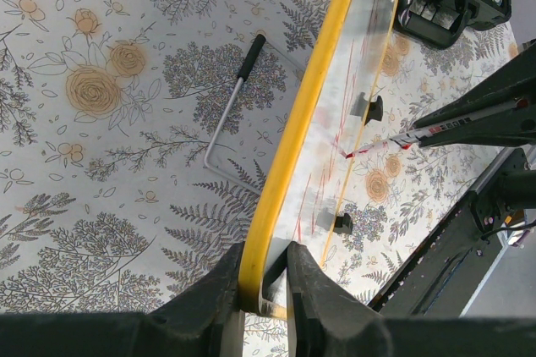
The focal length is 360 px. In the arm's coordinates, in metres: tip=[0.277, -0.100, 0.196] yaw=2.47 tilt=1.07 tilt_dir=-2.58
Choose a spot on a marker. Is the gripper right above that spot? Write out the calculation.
Marker: at (407, 139)
Going straight down, the gripper lands at: (158, 248)
Offset right in the image ≈ 0.156 m
Offset up in the image ≈ 0.085 m
Image right, in the arm's axes = (cos(yaw), sin(yaw)) = (cos(2.47), sin(2.47)) = (-0.783, 0.622)
Image up, in the arm's axes = (-sin(yaw), cos(yaw)) = (-0.622, -0.783)
Move = offset right * image right + offset up * image up = 0.156 * (-0.783, 0.622) + 0.085 * (-0.622, -0.783) = (-0.175, 0.030) m
New position = tip + move = (0.277, -0.100) + (-0.175, 0.030) = (0.102, -0.070) m
Distance to move = sqrt((-0.175)^2 + 0.030^2) = 0.178 m
Lined up (within 0.02 m)? 0.178 >= 0.02, so no
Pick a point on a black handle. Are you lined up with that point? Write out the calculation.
Black handle: at (259, 40)
Going straight down, the gripper lands at: (158, 248)
Offset right in the image ≈ 0.090 m
Offset up in the image ≈ 0.210 m
Image right, in the arm's axes = (cos(yaw), sin(yaw)) = (cos(2.47), sin(2.47)) = (-0.783, 0.622)
Image up, in the arm's axes = (-sin(yaw), cos(yaw)) = (-0.622, -0.783)
Move = offset right * image right + offset up * image up = 0.090 * (-0.783, 0.622) + 0.210 * (-0.622, -0.783) = (-0.201, -0.108) m
New position = tip + move = (0.277, -0.100) + (-0.201, -0.108) = (0.076, -0.208) m
Distance to move = sqrt((-0.201)^2 + (-0.108)^2) = 0.228 m
Lined up (within 0.02 m)? 0.228 >= 0.02, so no
